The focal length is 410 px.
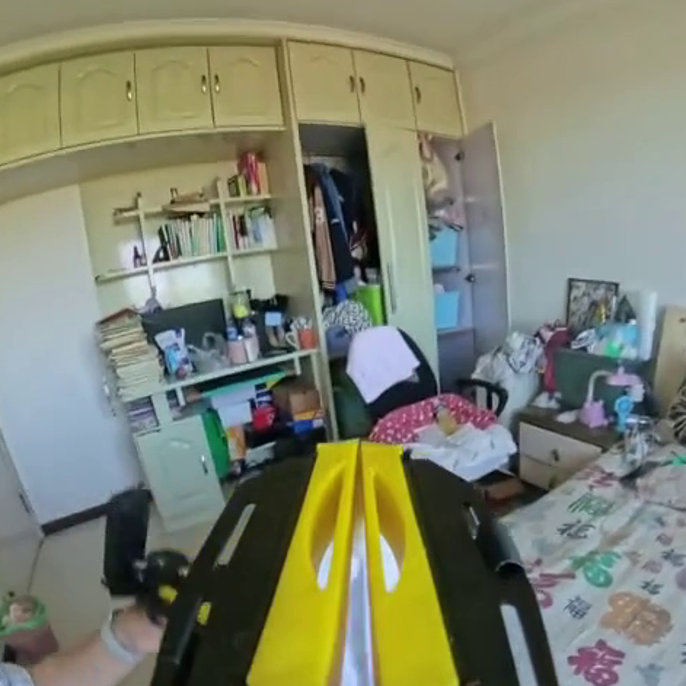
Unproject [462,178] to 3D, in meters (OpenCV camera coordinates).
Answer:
(0.820, -1.203, 2.833)

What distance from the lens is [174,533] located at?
2.11 meters

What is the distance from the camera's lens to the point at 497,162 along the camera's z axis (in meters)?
2.55

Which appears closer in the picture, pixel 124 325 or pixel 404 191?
pixel 124 325

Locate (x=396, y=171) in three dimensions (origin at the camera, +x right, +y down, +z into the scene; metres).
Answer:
(0.320, -1.085, 2.526)

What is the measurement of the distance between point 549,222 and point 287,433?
6.661 feet

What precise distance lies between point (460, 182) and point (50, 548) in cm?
367.4

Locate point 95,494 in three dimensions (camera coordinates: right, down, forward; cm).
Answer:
(-160.4, 86.9, 223.7)

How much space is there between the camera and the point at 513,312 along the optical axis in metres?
2.62

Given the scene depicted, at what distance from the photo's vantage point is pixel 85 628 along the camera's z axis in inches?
52.48

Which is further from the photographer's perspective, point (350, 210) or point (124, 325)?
point (350, 210)

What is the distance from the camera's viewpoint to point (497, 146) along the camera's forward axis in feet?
8.35

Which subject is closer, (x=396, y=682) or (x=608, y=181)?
(x=396, y=682)

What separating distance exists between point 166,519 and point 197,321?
3.806 feet

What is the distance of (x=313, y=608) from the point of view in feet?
0.21

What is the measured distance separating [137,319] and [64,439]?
3.152ft

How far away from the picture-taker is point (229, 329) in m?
2.37

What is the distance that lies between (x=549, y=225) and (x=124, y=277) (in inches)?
99.04

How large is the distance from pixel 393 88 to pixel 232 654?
3.02 m

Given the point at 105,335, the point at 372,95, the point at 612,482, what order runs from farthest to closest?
the point at 372,95, the point at 105,335, the point at 612,482

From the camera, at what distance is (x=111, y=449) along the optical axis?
90.50 inches

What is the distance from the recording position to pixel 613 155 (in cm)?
188.2

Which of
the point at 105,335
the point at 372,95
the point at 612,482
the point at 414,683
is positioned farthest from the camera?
the point at 372,95
